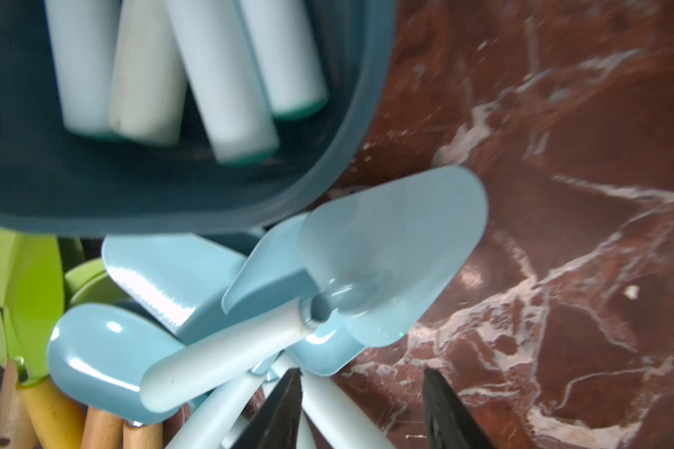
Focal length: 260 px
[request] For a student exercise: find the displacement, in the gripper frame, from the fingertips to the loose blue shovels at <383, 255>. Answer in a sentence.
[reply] The loose blue shovels at <383, 255> is 0.8 centimeters to the right, 2.8 centimeters up and 3.5 centimeters forward.
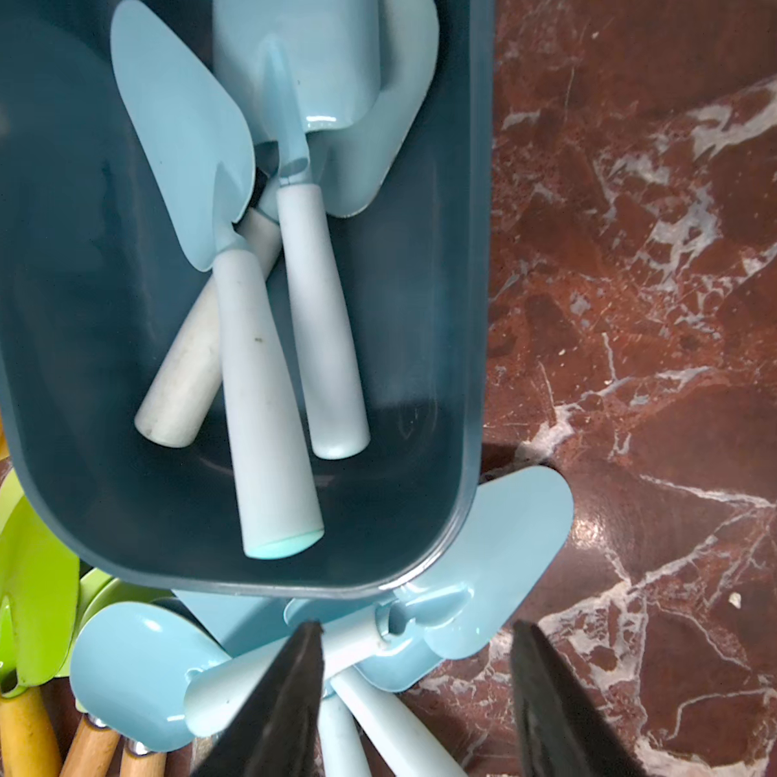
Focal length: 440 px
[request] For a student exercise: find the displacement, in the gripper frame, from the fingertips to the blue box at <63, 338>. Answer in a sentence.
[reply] The blue box at <63, 338> is 13.9 centimeters to the left, 2.9 centimeters up and 9.6 centimeters forward.
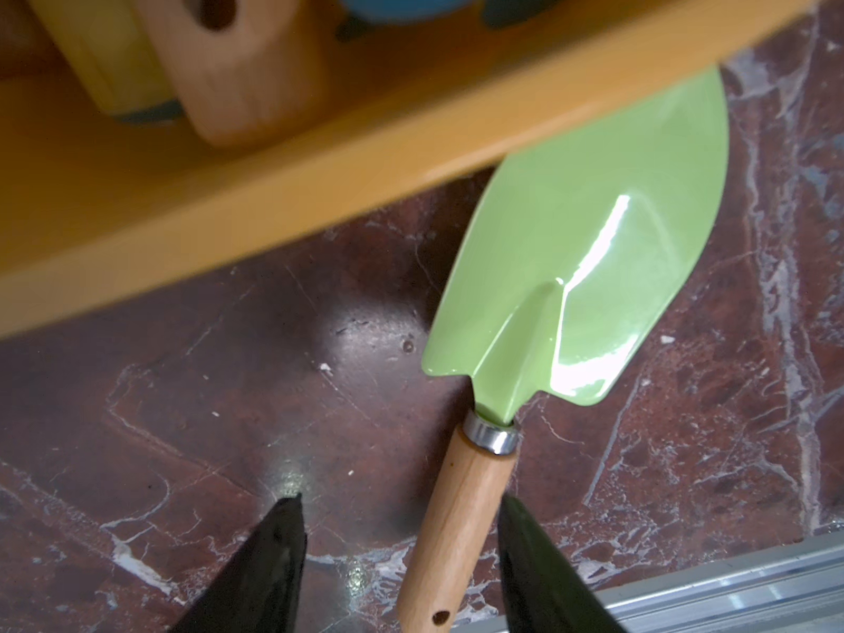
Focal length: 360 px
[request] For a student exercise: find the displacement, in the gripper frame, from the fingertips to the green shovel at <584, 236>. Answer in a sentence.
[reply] The green shovel at <584, 236> is 5.3 centimeters to the right, 6.1 centimeters up and 3.6 centimeters forward.
